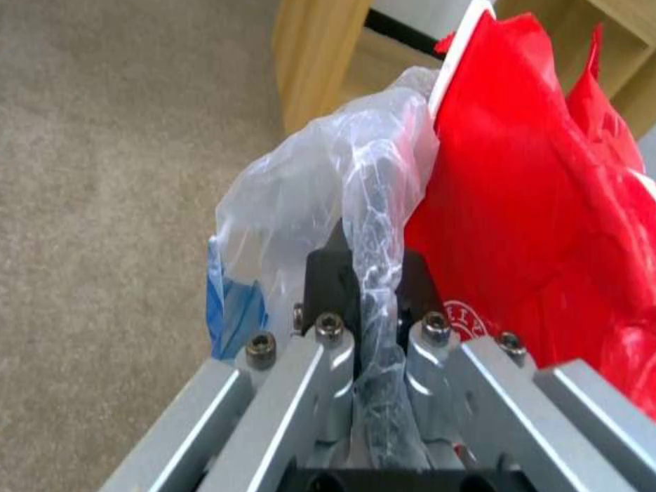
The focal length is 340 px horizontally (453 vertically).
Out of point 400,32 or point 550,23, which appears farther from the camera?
point 400,32

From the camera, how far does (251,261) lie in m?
0.169

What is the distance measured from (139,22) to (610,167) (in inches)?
32.95

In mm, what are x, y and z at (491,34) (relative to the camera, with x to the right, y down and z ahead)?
(65, -63, 135)

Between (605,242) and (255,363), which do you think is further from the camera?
(605,242)

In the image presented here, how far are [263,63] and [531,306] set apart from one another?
2.604ft

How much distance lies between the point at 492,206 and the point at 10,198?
56.5 cm

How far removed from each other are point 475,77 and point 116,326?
447 millimetres

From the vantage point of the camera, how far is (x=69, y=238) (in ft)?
1.468

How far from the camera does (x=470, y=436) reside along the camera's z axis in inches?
3.29

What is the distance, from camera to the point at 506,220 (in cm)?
15.8

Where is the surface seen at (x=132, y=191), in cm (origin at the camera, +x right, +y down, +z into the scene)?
(-29.8, -6.2, 51.9)

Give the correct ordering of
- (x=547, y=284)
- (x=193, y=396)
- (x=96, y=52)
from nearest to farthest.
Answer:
1. (x=193, y=396)
2. (x=547, y=284)
3. (x=96, y=52)

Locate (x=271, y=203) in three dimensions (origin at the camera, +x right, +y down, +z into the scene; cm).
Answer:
(-2.6, -1.5, 16.1)

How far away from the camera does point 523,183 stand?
0.485ft

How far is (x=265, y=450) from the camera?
6.3cm

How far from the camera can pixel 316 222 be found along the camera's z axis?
149 mm

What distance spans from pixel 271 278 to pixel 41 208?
458 mm

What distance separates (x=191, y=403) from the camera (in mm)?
75

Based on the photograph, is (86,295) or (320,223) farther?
(86,295)

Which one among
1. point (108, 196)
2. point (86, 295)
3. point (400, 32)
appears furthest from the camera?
point (400, 32)

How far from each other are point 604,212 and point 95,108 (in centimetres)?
67.5

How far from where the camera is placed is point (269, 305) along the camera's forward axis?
165mm
